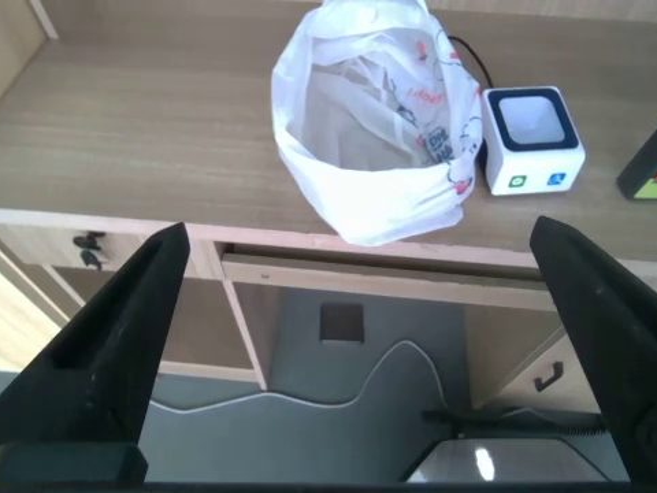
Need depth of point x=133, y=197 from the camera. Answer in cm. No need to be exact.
51 cm
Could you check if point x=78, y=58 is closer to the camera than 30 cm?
No
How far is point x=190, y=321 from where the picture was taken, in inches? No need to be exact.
41 in
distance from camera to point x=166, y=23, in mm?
715 mm
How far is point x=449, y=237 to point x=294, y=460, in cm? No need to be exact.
74 cm
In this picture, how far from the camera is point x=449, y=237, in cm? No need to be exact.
49 cm
